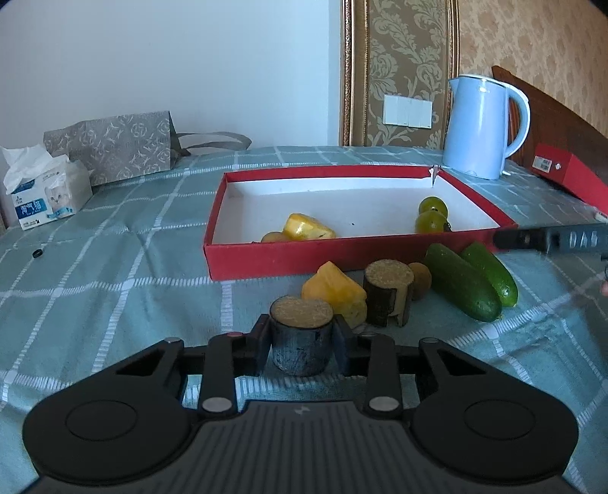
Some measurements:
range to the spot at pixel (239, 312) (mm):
193
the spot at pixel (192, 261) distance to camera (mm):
243
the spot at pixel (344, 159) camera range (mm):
549
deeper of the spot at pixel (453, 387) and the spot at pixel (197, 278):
spot at pixel (197, 278)
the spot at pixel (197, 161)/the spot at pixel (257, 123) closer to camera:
spot at pixel (197, 161)
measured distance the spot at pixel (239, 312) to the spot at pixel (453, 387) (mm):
156
